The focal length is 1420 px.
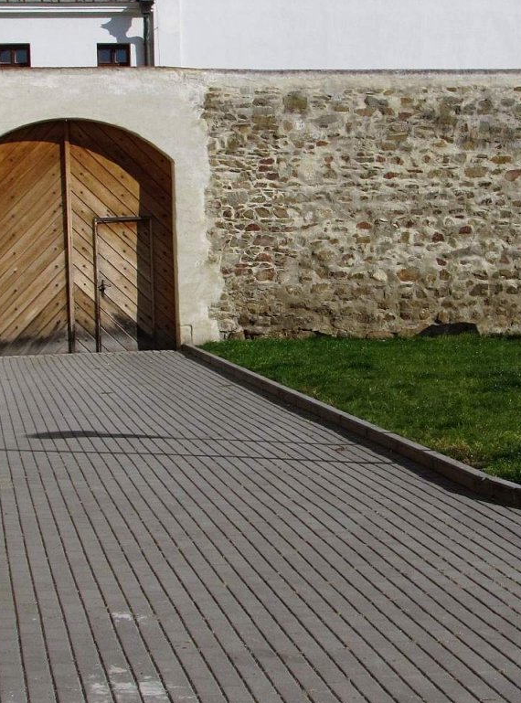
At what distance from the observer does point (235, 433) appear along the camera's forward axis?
12503 mm

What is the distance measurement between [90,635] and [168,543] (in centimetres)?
185

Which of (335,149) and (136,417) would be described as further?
(335,149)

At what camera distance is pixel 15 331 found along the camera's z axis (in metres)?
18.9

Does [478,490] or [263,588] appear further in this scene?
[478,490]

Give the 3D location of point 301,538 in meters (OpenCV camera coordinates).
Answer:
(0.25, 1.15, 8.81)

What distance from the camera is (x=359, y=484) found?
10419 millimetres

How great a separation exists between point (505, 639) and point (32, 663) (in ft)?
7.28

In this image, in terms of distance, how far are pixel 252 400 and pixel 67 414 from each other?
76.6 inches

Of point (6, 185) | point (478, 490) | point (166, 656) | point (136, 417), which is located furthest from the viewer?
point (6, 185)

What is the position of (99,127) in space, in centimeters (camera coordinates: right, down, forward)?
(-216, -300, 1895)

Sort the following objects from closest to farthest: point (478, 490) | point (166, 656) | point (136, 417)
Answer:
1. point (166, 656)
2. point (478, 490)
3. point (136, 417)

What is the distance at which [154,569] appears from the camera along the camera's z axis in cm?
810

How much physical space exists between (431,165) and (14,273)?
19.4 feet

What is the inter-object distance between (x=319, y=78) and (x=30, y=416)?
779cm

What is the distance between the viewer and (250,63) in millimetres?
30886

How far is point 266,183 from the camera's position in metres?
19.3

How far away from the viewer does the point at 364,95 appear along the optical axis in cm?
1948

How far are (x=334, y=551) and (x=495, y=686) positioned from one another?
95.2 inches

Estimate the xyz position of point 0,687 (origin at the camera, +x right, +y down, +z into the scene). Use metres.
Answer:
(-1.10, 1.42, 6.13)

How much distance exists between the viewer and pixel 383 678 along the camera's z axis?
626cm

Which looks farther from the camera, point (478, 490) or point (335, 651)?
point (478, 490)

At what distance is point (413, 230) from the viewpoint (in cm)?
1967
